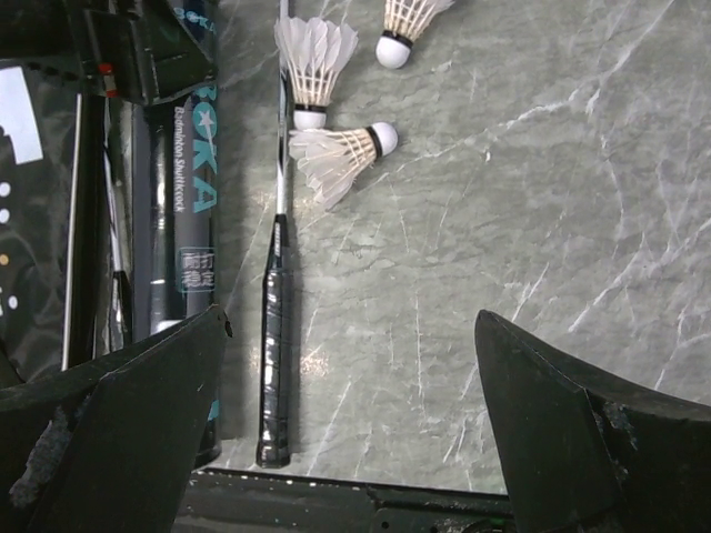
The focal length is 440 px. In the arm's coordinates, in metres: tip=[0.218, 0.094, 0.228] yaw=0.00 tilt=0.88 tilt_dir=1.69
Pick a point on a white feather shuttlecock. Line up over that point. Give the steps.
White feather shuttlecock: at (317, 47)
Going straight down, the gripper lands at: (397, 284)
Offset right in the picture ≈ -0.056 m
Offset up in the picture ≈ 0.179 m
Picture right, in the arm's axes = (cos(yaw), sin(yaw)) = (cos(0.00), sin(0.00)) = (1.000, 0.000)
Picture up, in the arm's axes = (-sin(yaw), cos(yaw)) = (0.000, 1.000)
Move = offset right × picture right + offset up × picture up = -0.056 × (1.000, 0.000) + 0.179 × (0.000, 1.000) = (-0.056, 0.179) m
Target = tip + move = (0.218, 0.094) + (-0.056, 0.179) = (0.162, 0.273) m
Distance to move = √((-0.056)² + 0.179²) = 0.188 m
Lined up to begin with (within 0.02 m)? 0.188 ≥ 0.02, so no
